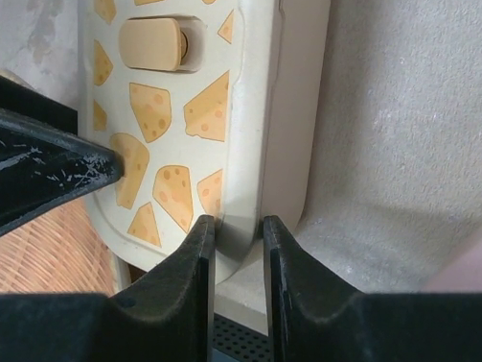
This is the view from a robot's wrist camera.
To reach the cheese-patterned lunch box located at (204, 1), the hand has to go left.
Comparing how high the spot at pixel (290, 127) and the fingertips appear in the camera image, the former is higher.
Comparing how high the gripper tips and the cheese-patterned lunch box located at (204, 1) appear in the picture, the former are lower.
